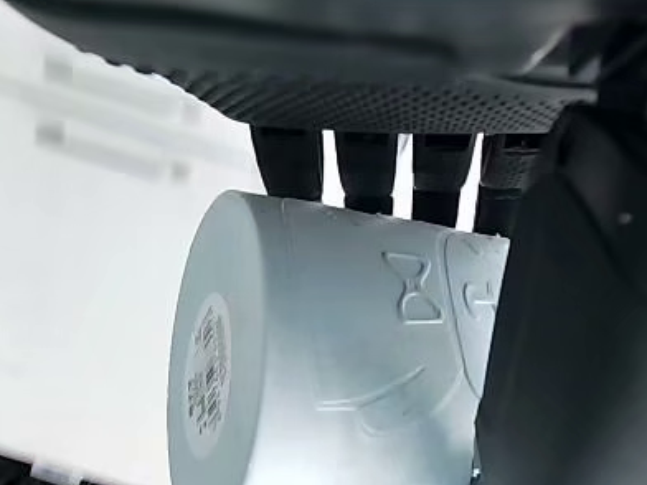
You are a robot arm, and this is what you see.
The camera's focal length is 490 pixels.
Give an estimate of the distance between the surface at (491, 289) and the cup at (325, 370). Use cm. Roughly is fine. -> Around 4 cm, point to point.
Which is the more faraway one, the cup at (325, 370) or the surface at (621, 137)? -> The cup at (325, 370), by depth.
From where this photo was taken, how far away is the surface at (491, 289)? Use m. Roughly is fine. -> Its depth is about 0.10 m.
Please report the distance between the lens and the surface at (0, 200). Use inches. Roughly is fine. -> I'd estimate 22 in.
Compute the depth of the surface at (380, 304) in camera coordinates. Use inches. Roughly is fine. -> Roughly 4 in from the viewpoint.
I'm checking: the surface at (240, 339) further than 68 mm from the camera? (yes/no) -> Yes
